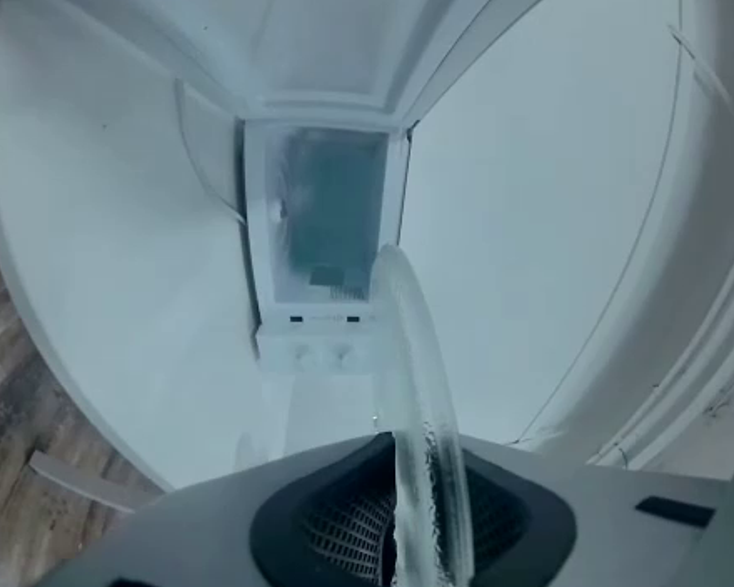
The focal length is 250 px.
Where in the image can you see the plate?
[422,426]

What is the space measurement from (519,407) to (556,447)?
1116 mm

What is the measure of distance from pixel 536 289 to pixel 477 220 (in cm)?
38.2

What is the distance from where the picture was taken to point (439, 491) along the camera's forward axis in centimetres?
7.4

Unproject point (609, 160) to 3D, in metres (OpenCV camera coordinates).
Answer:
(0.814, -0.490, 0.592)

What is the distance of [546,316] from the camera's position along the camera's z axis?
88.1 centimetres

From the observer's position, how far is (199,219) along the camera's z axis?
0.276 m

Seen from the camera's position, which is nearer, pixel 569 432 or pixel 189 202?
pixel 189 202

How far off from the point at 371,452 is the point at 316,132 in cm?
42.5

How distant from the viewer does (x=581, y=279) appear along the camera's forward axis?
2.657 feet

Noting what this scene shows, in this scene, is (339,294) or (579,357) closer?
(339,294)

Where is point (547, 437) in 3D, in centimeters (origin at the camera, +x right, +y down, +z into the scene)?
(138.9, 111.8, 146.9)

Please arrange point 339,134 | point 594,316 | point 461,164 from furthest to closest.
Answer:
1. point 594,316
2. point 461,164
3. point 339,134

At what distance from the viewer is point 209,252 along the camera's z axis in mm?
307

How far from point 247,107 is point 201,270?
21.6 centimetres

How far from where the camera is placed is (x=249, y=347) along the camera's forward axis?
440 millimetres

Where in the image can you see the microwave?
(321, 235)

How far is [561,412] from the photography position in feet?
4.260

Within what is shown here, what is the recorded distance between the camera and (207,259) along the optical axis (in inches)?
11.89
